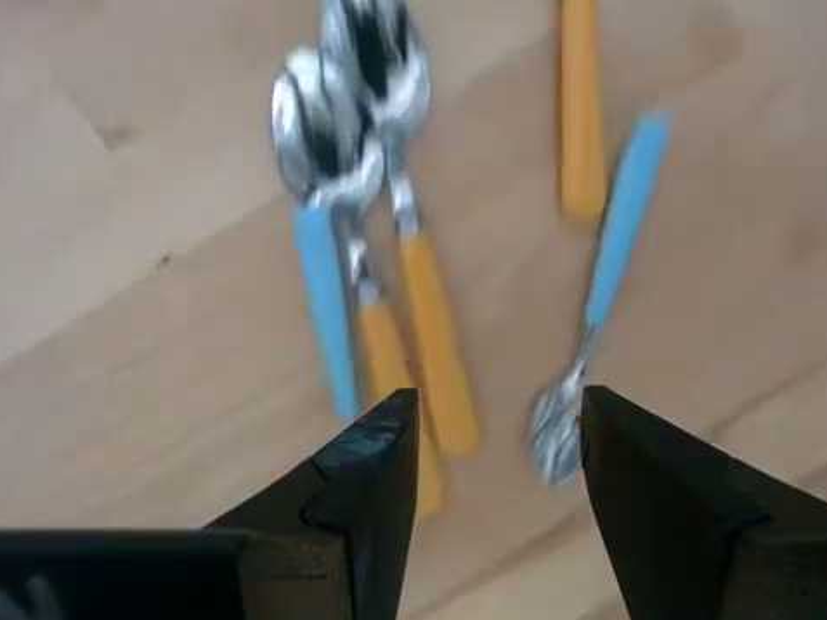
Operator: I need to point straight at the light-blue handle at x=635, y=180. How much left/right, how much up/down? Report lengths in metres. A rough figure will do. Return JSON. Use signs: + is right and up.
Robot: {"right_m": 0.07, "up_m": 0.03}
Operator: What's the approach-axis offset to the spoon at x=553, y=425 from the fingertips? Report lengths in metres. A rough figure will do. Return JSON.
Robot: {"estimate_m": 0.12}
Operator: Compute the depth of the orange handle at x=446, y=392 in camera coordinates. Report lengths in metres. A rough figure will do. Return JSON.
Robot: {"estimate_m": 0.24}
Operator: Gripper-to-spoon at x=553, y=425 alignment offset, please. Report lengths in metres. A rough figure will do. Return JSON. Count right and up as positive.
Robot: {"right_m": 0.04, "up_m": -0.07}
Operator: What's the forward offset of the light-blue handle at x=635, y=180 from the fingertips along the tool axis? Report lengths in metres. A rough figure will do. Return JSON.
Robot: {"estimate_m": 0.14}
